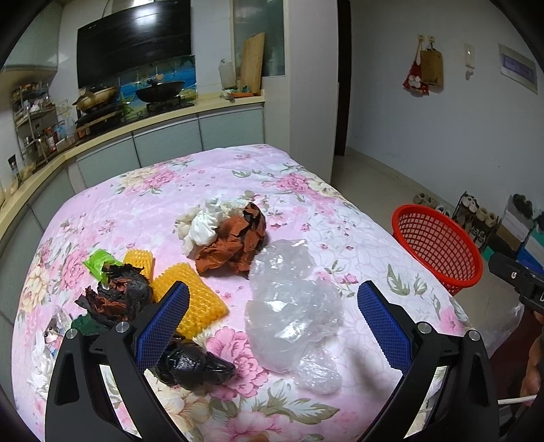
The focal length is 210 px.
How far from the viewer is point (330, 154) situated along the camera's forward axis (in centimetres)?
117.4

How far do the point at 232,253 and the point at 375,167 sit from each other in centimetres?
236.0

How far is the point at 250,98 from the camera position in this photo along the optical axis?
3.333 ft

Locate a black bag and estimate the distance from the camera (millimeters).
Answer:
(193, 367), 109 millimeters

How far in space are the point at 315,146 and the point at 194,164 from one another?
2.656ft

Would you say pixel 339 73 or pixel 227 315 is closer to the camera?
pixel 227 315

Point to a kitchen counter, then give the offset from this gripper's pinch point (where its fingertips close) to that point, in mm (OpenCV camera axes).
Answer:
(105, 137), offset (-845, -487, 616)

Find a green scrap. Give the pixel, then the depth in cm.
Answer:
(100, 261), 20.4 cm

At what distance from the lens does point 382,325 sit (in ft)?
0.25

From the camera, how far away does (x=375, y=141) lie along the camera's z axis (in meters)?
1.98

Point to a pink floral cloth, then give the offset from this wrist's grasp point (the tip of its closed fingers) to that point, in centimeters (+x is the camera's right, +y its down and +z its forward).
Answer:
[142,211], offset (-23.2, -6.2, 19.7)

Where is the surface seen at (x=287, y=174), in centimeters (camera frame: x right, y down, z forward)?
(3.2, -10.4, 41.1)

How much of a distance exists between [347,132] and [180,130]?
2.05 m

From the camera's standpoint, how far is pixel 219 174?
1.366ft

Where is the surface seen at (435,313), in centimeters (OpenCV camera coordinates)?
(18.2, 9.7, 16.4)

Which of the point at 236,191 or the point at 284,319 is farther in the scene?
the point at 236,191

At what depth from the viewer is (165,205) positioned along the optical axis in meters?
0.34

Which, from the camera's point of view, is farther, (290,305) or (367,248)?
(367,248)

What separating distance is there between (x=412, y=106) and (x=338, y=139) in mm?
1012

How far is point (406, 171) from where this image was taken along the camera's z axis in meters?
1.77

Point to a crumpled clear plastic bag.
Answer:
(292, 306)

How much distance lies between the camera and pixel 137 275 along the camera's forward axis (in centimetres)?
17.6
